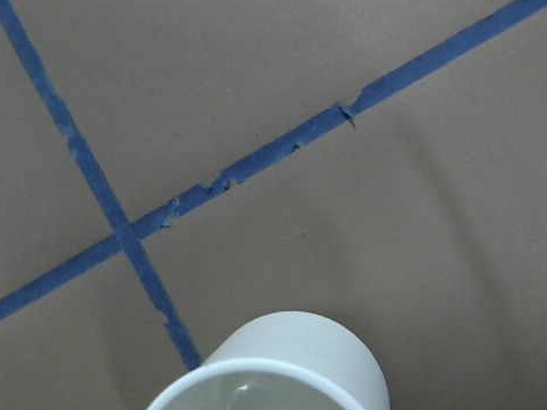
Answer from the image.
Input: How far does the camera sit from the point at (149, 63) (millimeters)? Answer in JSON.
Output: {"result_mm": 268}
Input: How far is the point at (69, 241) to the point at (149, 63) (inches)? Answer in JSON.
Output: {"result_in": 3.9}
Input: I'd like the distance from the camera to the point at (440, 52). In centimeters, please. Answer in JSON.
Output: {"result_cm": 23.9}
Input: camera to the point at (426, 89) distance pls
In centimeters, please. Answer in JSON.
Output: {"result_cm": 24.1}
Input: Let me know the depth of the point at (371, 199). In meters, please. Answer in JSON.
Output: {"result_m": 0.248}
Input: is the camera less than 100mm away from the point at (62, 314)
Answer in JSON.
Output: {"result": false}
